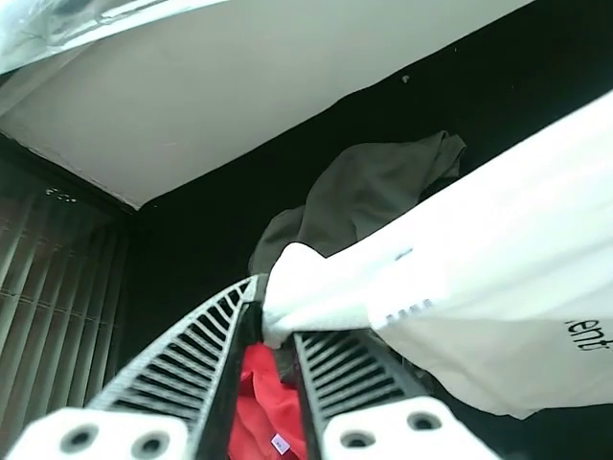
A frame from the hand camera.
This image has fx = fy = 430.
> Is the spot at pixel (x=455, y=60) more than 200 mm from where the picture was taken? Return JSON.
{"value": true}
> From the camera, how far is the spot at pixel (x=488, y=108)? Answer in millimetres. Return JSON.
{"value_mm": 524}
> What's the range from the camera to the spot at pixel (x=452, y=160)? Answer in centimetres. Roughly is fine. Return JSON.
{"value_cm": 51}
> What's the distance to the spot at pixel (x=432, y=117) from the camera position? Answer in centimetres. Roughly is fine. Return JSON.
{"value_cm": 56}
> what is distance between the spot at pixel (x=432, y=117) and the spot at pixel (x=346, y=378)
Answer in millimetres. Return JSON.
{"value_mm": 525}
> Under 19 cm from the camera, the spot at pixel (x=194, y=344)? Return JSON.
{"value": true}
